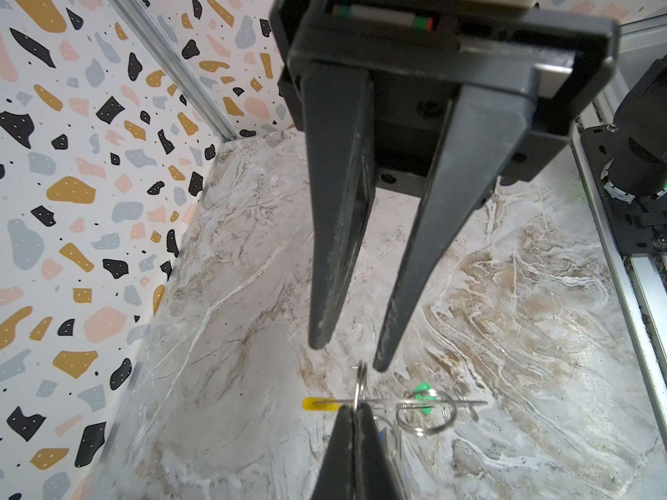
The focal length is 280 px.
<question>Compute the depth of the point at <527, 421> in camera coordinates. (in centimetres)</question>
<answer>Roughly 28.2 centimetres from the viewpoint.</answer>
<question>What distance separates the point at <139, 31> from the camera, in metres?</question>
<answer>Estimated at 0.591 metres.</answer>
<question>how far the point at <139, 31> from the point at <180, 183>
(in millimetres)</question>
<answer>Around 269 millimetres.</answer>
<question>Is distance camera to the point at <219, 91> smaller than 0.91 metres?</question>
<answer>yes</answer>
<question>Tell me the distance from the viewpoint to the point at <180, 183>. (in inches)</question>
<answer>Depth: 26.1 inches.</answer>
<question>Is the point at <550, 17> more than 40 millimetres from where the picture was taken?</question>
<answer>yes</answer>
